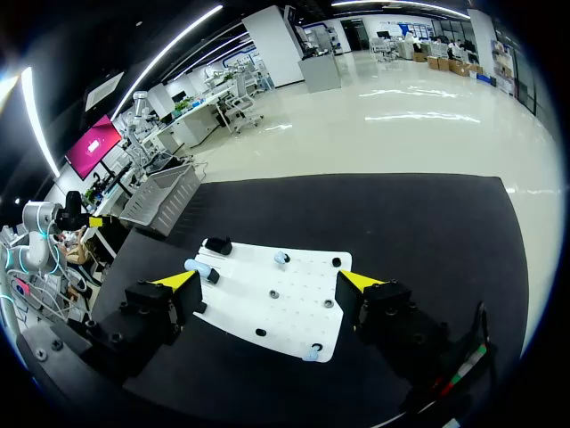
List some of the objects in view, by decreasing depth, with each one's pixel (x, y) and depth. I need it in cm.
- white desk: [214, 99], 292.0 cm
- office chair: [241, 105], 277.3 cm
- gray plastic basket: [157, 205], 65.3 cm
- black plastic part: [221, 246], 32.7 cm
- white perforated board: [280, 300], 24.7 cm

